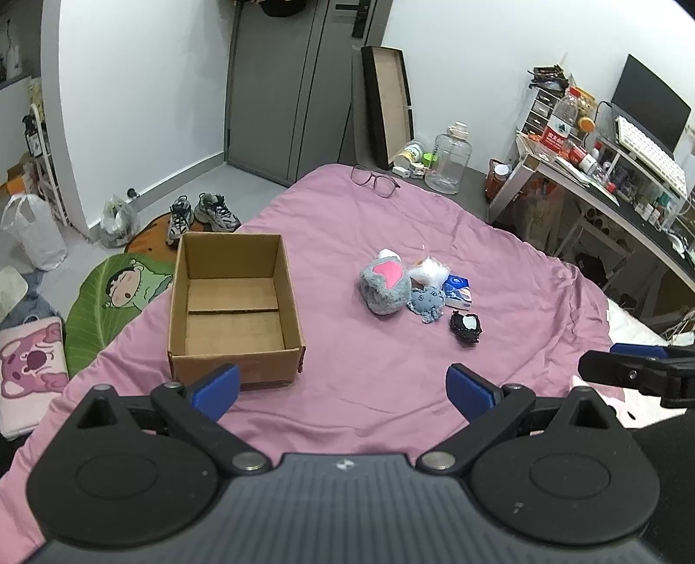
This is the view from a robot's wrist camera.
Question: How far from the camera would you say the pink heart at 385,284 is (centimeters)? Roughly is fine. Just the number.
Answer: 49

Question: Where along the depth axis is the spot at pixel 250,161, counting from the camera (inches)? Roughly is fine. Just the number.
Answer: 66

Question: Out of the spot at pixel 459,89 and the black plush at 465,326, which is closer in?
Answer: black plush at 465,326

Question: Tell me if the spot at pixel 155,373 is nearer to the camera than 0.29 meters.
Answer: nope

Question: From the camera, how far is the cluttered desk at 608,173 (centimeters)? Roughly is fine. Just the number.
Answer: 73

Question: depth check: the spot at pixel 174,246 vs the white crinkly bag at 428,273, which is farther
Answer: spot at pixel 174,246

